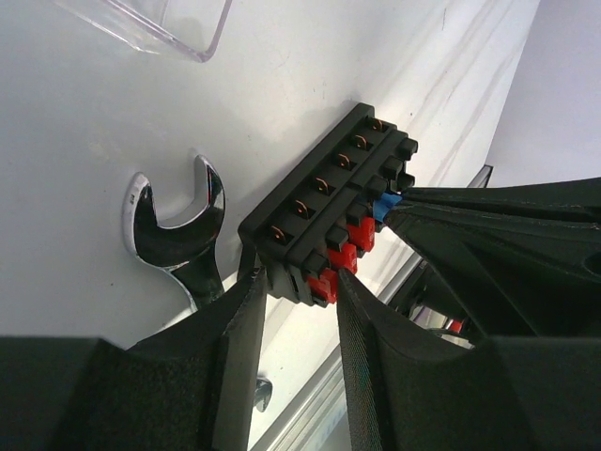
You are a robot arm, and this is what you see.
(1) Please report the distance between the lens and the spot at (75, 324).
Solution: Approx. 4.0 inches.
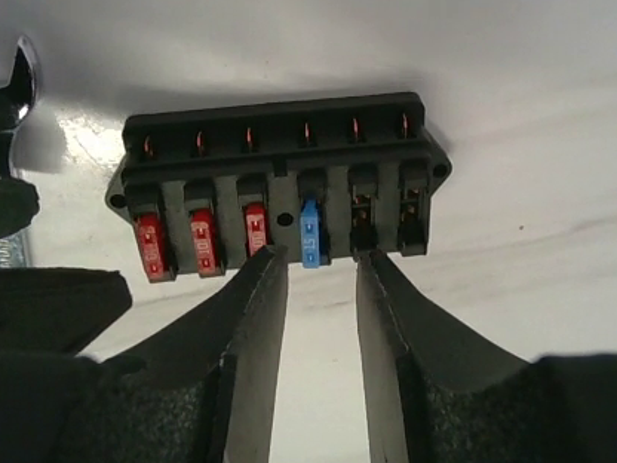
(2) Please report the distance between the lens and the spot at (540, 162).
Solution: Approx. 8.1 inches.
